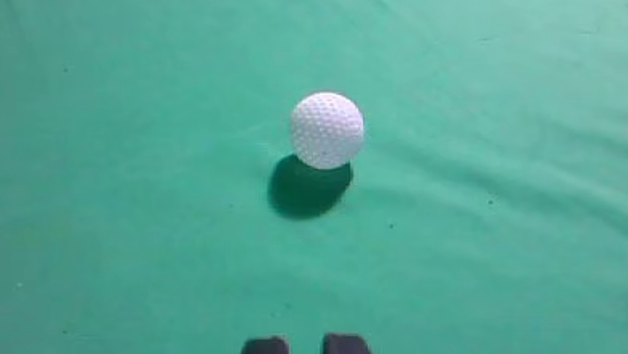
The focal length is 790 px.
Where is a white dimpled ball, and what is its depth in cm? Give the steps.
Pixel: (328, 126)
Opposite edges: (327, 92), (327, 169)
Size in pixels = 169 − 92 = 77 px
Actual size ≈ 3.9 cm
Distance from the camera = focal length × actual size / size in pixels = 790 × 3.9 / 77 = 40.0 cm
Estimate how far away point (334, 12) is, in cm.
52.6
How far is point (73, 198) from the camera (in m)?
0.412
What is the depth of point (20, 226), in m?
0.399
